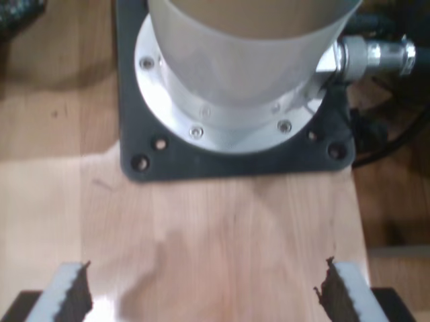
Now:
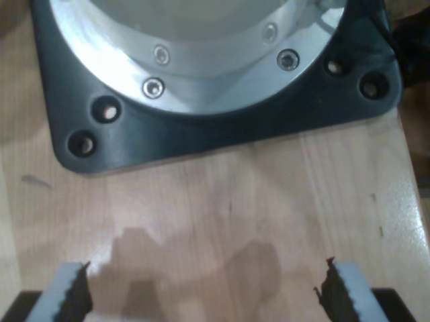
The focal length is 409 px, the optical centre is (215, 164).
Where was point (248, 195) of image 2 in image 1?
[248, 212]
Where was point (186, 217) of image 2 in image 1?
[204, 222]
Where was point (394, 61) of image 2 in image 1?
[352, 137]
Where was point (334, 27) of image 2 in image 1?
[314, 111]
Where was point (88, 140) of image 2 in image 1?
[143, 160]
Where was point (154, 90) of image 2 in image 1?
[196, 133]
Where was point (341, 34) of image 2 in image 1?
[319, 116]
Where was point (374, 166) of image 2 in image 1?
[333, 203]
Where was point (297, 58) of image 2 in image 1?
[290, 126]
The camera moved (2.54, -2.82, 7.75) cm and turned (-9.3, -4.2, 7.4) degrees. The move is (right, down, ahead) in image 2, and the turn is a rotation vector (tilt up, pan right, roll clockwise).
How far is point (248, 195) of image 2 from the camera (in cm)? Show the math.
In image 1: (248, 212)
Lens distortion: small
With the camera's turn undone = (248, 212) rotated by (9.3, 4.2, -7.4) degrees = (280, 139)
Shift in y = 139 - 195 = -56 px
Pixels from centre = 139 - 164 = -25 px
Depth = (focal length * move down - pixels from centre * move ahead) / shift = (409 * (-2.82) - (-25) * 7.75) / (-56) = (-1153.38 - (-193.75)) / (-56) = -959.63 / (-56) = 17.1 cm
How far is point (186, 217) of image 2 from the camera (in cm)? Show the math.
In image 1: (204, 222)
Lens distortion: small
With the camera's turn undone = (204, 222) rotated by (9.3, 4.2, -7.4) degrees = (237, 154)
Shift in y = 154 - 217 = -63 px
Pixels from centre = 154 - 164 = -10 px
Depth = (focal length * move down - pixels from centre * move ahead) / shift = (409 * (-2.82) - (-10) * 7.75) / (-63) = (-1153.38 - (-77.5)) / (-63) = -1075.88 / (-63) = 17.1 cm
